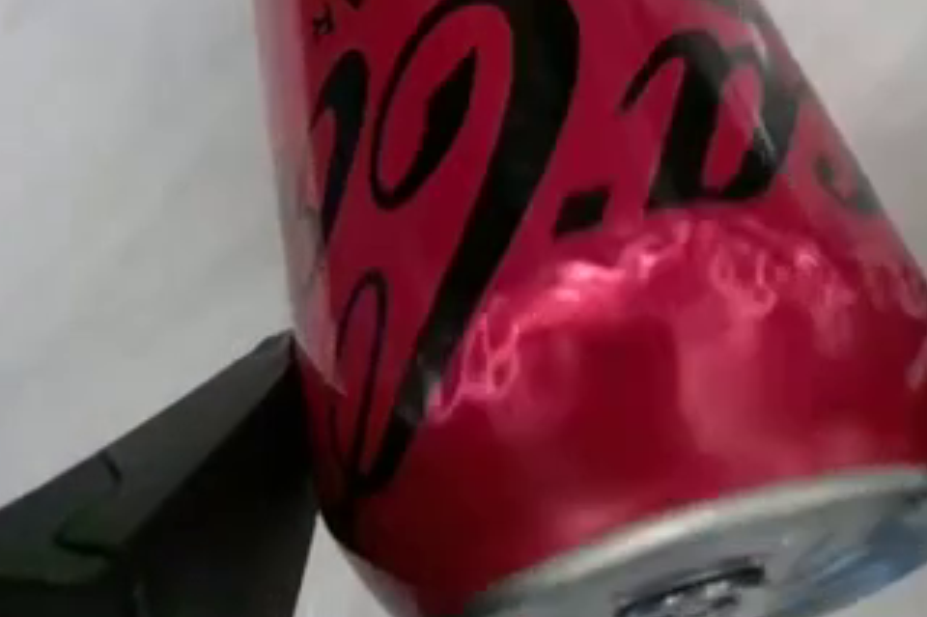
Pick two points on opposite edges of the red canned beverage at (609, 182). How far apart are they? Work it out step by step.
Real size ≈ 5.8 cm
Edge pixels: (284, 228), (846, 149)
Size in the image = √((846 − 284)² + (228 − 149)²) = 568 px
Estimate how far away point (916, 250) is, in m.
0.195
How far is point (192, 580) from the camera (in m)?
0.066
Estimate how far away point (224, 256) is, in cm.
19.1
